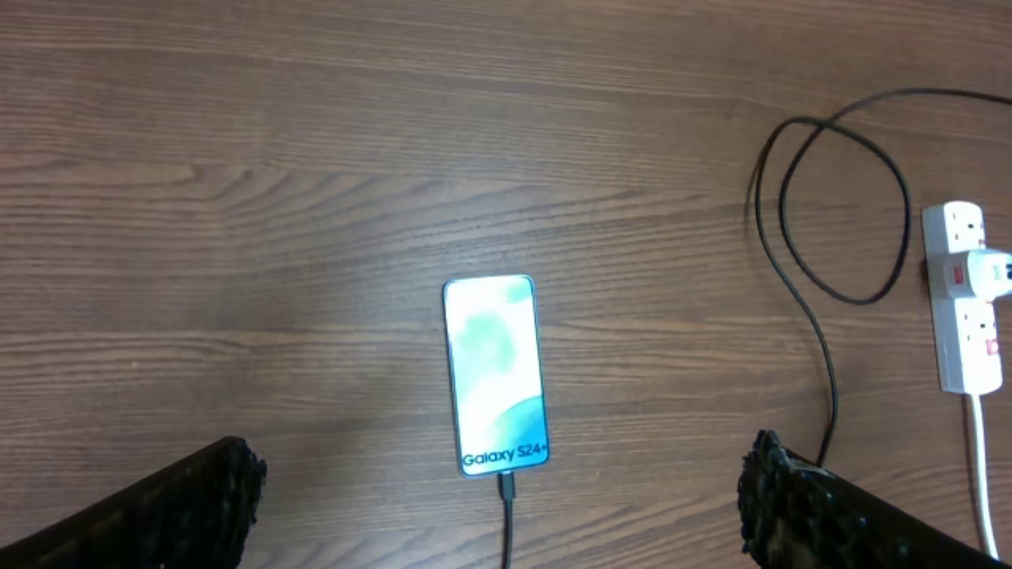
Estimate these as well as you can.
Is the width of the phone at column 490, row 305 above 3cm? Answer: Yes.
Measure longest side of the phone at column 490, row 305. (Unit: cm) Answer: Around 15.8cm.
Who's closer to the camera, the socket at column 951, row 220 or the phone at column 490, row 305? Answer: The phone.
